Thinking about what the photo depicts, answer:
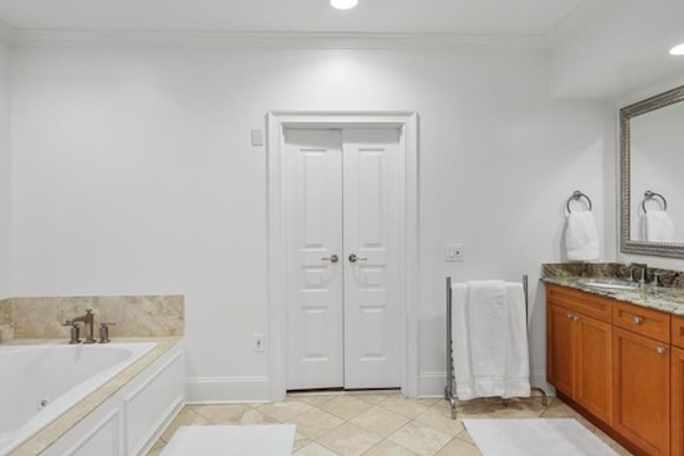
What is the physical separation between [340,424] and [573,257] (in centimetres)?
195

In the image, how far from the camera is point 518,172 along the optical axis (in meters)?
2.75

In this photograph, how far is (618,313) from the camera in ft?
6.92

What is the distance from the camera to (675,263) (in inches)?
92.1

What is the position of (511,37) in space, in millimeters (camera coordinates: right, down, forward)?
(1198, -1352, 2658)

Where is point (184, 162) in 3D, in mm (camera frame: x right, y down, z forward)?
(-1096, -460, 2605)

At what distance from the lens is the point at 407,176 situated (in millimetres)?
2706

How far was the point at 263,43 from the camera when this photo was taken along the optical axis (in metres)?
2.60

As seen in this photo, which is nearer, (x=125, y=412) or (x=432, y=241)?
(x=125, y=412)

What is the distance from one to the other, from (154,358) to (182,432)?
50 centimetres

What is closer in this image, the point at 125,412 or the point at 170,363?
the point at 125,412

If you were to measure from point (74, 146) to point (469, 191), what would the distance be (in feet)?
9.14

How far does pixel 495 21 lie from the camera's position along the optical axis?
247cm

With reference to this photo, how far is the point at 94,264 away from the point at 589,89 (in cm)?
359

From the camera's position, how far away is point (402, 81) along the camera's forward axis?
8.80 feet

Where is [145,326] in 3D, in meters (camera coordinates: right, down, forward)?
(-1.36, 0.68, 2.61)

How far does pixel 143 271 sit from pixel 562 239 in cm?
300

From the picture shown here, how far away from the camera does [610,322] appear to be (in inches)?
85.0

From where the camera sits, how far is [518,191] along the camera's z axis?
9.03 ft

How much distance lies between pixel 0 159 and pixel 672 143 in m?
4.31
